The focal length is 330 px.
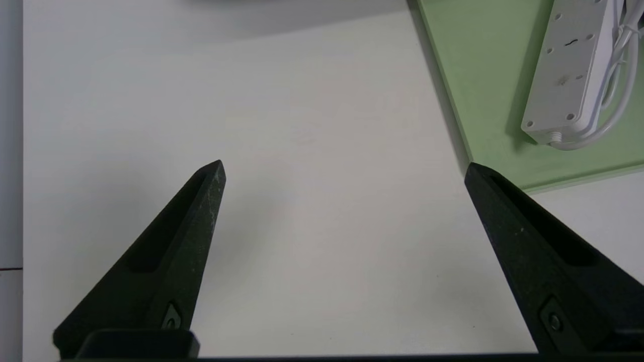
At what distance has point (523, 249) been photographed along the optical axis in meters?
0.089

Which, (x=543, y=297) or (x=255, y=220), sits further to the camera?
(x=255, y=220)

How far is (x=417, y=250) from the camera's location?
0.294 meters

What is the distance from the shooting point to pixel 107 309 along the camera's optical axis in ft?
0.200

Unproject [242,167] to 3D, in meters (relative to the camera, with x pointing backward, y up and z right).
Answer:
(-0.313, 0.015, -0.076)

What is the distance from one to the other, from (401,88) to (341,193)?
127mm

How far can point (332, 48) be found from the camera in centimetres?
34.5

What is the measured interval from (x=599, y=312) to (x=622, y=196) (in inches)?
13.24

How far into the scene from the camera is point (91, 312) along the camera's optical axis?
0.061 m

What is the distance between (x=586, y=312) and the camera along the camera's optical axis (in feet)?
0.218

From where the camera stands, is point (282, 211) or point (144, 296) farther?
point (282, 211)

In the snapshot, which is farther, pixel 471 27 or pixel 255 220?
pixel 471 27

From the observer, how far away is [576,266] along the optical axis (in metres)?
0.075

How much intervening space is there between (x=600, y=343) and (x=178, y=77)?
14.54 inches

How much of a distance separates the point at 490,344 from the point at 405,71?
0.269 meters

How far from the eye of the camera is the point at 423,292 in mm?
285

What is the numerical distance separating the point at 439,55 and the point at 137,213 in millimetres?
336

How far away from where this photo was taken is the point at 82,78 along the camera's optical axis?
1.102ft

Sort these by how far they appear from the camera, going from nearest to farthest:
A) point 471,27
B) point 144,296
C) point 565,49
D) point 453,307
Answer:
1. point 144,296
2. point 453,307
3. point 565,49
4. point 471,27

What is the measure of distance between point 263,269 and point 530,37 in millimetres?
367

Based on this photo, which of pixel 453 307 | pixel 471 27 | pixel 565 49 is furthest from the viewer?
pixel 471 27

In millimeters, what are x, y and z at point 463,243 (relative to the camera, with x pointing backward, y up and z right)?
(-296, -55, 130)

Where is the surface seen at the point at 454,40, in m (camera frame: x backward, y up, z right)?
(-0.345, 0.152, 0.142)
